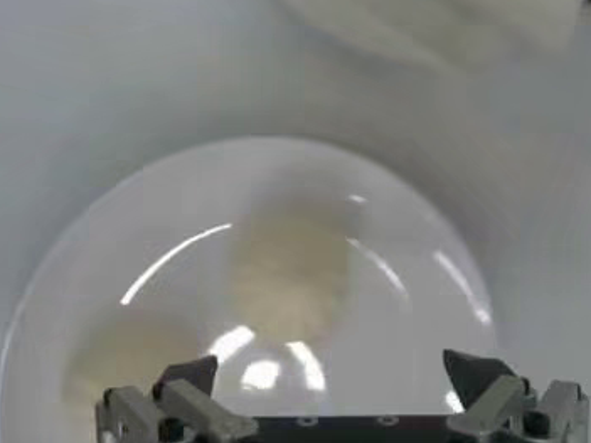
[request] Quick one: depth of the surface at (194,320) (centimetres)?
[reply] 34.5 centimetres
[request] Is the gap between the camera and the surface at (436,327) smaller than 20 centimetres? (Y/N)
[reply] N
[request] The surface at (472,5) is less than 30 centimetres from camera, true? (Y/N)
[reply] Y
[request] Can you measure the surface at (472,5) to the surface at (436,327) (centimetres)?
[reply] 24.1 centimetres
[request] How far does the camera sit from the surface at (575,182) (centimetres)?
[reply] 40.6 centimetres
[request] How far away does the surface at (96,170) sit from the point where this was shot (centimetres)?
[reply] 33.6 centimetres
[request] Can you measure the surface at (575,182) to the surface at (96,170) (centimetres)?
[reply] 33.4 centimetres
